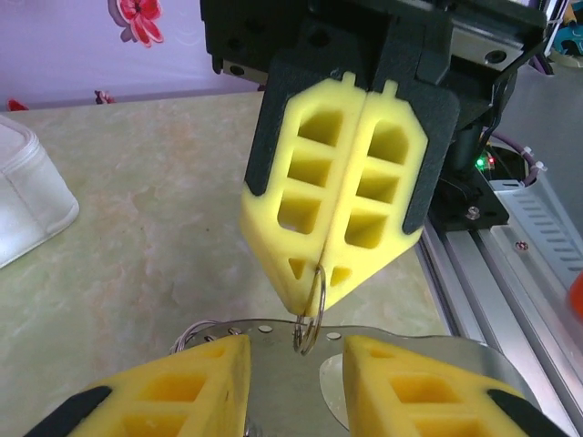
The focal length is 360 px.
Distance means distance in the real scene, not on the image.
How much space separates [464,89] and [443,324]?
0.652 feet

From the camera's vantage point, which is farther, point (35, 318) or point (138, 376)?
point (35, 318)

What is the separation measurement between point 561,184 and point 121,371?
45.5 cm

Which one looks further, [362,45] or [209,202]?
[209,202]

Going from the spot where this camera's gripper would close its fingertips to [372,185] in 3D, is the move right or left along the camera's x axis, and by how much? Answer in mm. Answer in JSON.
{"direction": "right", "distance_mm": 22}

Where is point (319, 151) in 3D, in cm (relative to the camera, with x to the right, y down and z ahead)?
(0.7, -1.7, 9.3)

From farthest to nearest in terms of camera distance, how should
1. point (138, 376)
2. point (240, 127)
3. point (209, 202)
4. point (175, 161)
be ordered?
point (240, 127) → point (175, 161) → point (209, 202) → point (138, 376)

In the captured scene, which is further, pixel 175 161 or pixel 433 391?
pixel 175 161

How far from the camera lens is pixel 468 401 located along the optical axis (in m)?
0.061

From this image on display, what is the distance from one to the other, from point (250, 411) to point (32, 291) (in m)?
0.233

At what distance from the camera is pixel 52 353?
27.2cm

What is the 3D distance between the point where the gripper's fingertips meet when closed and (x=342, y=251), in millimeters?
24

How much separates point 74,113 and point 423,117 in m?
0.674

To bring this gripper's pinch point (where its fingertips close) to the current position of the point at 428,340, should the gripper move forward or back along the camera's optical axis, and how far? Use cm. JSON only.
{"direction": "forward", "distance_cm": 15.9}

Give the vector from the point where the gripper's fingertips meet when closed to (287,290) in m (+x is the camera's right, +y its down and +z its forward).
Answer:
(-0.002, -0.010, 0.002)

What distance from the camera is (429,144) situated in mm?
97

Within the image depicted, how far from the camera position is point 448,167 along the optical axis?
371mm

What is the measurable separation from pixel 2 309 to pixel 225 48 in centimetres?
32.5

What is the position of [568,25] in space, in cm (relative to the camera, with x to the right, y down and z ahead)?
(48.0, -33.3, 61.5)

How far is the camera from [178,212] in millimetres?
390

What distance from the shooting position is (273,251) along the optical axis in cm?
9.5

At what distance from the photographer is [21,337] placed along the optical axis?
0.285 metres

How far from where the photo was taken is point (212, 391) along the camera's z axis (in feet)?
0.210

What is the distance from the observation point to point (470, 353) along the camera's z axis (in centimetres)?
24.2

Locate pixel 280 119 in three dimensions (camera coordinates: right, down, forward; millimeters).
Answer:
(-3, -25, 92)

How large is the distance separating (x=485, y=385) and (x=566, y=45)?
777 mm

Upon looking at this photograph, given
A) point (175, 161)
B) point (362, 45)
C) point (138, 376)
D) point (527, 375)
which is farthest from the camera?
point (175, 161)
